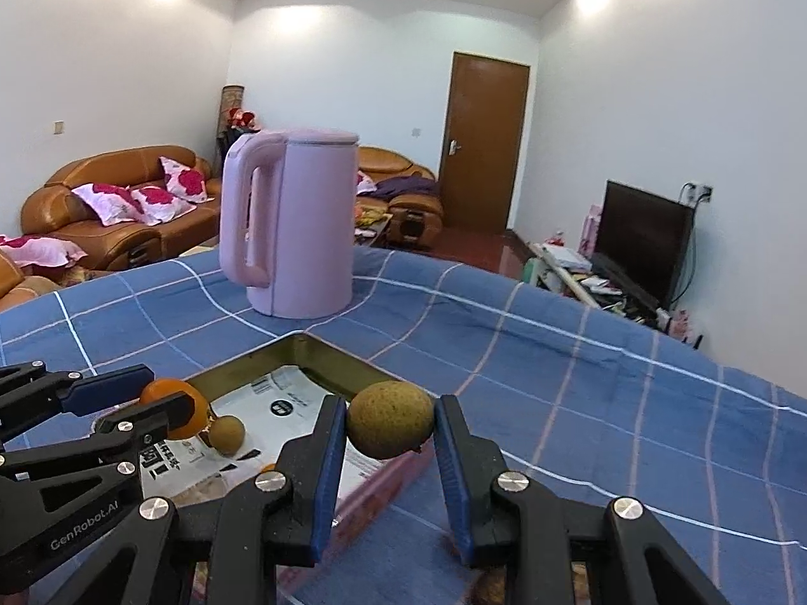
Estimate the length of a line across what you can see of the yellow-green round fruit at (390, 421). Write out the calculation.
Real size ≈ 2.3 cm
Endpoints: (390, 381), (390, 457)
Size in pixels = 457 - 381 = 76 px
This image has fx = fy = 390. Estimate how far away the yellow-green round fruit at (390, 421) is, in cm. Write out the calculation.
Distance = focal length · real size / size in pixels = 390 · 2.3 / 76 = 11.8 cm
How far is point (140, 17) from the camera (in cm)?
210.1
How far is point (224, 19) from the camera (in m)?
3.288
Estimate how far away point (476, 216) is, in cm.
426.7
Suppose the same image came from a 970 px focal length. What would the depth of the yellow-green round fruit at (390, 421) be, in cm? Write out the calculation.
Distance = focal length · real size / size in pixels = 970 · 2.3 / 76 = 29.4 cm
